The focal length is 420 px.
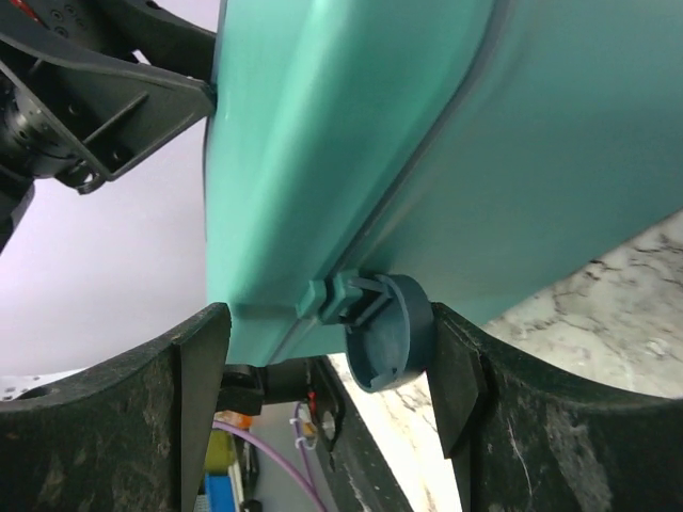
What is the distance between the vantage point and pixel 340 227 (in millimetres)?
116

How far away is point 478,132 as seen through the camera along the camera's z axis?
0.097 meters

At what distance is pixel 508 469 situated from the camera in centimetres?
7.5

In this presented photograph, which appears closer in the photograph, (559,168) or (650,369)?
(559,168)

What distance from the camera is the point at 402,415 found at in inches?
13.15

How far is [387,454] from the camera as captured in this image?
35.6 centimetres

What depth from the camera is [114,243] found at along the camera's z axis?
0.659 m

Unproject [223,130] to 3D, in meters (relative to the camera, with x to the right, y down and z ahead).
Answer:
(-0.050, -0.054, 0.176)

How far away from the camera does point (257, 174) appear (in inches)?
4.39

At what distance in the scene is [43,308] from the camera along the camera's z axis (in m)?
0.664

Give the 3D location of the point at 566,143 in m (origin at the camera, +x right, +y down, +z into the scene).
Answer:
(0.057, -0.029, 0.107)

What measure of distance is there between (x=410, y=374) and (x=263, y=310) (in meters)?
0.056

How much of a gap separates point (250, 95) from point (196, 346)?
0.241 ft

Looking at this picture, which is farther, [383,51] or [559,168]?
[559,168]

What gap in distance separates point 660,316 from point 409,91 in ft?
0.477

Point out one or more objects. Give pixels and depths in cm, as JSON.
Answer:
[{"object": "latch", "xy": [388, 334], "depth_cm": 14.1}]

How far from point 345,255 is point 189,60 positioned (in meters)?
0.197

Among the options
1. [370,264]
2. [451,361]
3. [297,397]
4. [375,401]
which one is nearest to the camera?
[451,361]
